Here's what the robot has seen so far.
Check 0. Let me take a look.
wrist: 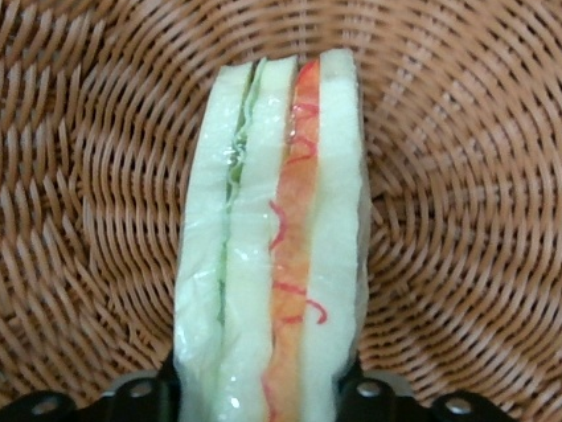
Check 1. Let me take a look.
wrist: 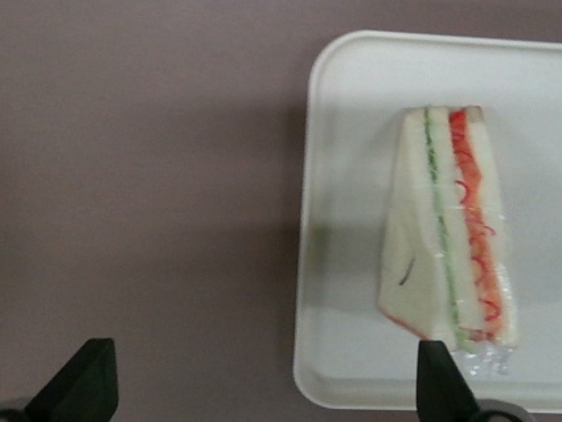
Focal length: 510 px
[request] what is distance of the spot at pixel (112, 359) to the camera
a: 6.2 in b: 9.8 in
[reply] a
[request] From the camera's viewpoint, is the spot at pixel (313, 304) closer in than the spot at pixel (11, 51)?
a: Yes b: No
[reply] b
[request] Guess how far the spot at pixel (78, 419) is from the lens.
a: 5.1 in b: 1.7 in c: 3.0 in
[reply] a
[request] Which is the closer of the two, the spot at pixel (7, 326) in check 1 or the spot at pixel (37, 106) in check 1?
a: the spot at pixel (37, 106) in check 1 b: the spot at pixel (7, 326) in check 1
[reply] a
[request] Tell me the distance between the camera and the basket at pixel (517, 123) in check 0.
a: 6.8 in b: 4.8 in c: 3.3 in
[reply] a
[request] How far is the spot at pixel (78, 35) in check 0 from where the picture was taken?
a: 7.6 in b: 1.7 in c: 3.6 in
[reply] a
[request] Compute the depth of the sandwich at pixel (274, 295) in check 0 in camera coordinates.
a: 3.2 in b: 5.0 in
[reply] b
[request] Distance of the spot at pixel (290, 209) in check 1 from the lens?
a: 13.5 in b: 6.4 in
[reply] a
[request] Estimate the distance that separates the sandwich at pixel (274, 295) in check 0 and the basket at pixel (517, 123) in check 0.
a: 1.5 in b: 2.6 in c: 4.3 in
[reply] c
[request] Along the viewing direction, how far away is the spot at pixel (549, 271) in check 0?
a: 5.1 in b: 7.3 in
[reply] b
